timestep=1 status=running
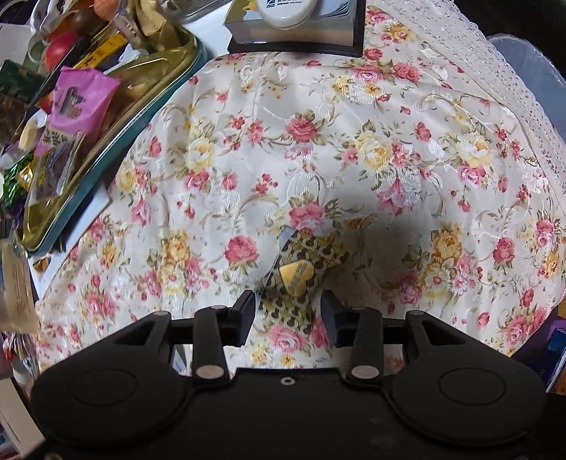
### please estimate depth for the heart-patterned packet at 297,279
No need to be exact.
191 millimetres

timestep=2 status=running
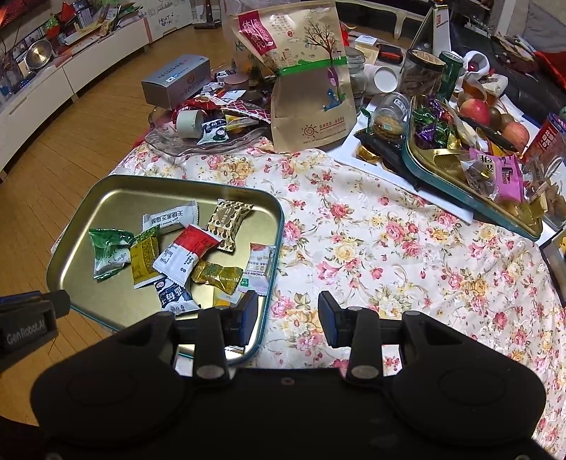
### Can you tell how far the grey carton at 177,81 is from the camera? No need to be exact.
380 millimetres

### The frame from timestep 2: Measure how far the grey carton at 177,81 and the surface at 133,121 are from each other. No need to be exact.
770 millimetres

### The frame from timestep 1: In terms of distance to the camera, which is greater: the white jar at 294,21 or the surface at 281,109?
the surface at 281,109

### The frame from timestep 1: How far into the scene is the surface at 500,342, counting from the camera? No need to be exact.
158 millimetres

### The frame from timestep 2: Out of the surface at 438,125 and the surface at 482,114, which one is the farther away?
the surface at 482,114

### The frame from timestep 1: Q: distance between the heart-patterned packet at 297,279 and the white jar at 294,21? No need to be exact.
185 millimetres

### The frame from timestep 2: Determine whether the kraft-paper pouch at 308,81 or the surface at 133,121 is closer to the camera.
the kraft-paper pouch at 308,81

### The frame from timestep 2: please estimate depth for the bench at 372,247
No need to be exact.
312 millimetres

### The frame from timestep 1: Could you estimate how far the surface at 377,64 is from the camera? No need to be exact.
182 millimetres

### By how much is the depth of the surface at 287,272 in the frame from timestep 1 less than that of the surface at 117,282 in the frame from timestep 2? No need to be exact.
83 millimetres

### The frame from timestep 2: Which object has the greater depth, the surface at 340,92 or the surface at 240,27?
the surface at 340,92

